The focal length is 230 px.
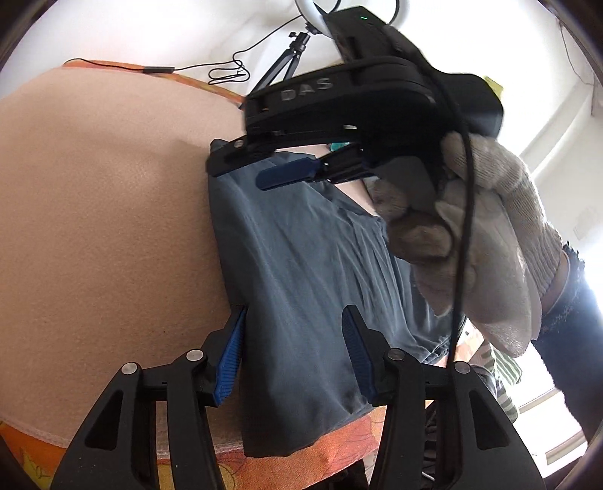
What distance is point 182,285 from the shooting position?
13.6cm

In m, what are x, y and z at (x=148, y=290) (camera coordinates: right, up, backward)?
(-0.091, -0.024, -0.119)

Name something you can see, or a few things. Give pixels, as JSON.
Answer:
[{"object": "orange floral sheet", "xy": [339, 444]}, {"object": "beige blanket", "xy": [105, 210]}]

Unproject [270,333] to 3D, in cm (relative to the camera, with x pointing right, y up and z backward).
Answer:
(-1.6, -4.7, -12.7)

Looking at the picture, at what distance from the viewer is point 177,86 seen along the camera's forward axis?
0.279 metres

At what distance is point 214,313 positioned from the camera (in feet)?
0.460

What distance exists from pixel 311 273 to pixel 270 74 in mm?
407

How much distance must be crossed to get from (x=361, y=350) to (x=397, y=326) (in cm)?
17.6

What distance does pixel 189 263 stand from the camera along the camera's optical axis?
147mm

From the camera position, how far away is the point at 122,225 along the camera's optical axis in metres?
0.126

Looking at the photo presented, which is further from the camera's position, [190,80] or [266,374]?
[190,80]

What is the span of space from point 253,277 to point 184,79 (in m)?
0.462

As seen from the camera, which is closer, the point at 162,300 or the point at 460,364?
the point at 460,364

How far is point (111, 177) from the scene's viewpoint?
5.32 inches

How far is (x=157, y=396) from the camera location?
0.058 m

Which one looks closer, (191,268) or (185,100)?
(191,268)

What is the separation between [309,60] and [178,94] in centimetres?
34.3

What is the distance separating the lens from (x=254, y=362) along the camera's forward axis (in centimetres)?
11.5
